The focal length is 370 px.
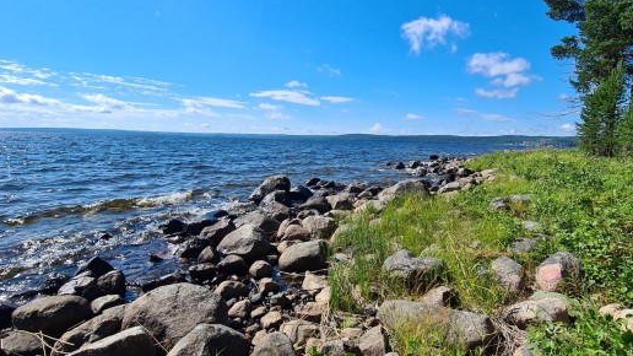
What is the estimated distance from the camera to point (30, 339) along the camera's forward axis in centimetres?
520

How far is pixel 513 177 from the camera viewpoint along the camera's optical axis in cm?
1410

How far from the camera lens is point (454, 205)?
9136 mm

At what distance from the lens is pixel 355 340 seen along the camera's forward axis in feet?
13.5

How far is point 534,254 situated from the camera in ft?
17.2

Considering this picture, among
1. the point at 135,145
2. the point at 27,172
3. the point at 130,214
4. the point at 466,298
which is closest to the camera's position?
the point at 466,298

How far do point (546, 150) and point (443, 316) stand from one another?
3146 cm

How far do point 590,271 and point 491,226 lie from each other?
241cm

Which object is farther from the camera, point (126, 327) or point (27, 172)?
point (27, 172)

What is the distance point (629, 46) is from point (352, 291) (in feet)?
78.3

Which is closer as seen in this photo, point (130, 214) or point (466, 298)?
point (466, 298)

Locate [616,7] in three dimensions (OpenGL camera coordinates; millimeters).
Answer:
(14803, 8375, -17071)

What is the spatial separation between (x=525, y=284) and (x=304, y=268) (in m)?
3.97

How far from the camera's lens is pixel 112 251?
9.54 metres

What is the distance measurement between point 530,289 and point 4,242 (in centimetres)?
1220

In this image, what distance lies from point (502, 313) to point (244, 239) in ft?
19.3

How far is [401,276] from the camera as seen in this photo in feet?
17.3

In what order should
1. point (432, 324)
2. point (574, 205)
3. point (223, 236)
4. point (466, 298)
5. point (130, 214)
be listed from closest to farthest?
1. point (432, 324)
2. point (466, 298)
3. point (574, 205)
4. point (223, 236)
5. point (130, 214)

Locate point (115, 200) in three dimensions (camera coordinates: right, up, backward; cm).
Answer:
(-791, -90, -1509)

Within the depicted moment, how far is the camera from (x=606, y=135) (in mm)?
21400

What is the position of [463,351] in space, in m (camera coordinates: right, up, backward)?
(1.36, -1.60, -3.31)

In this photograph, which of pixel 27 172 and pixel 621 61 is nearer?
pixel 621 61

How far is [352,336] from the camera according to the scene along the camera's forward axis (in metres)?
4.22
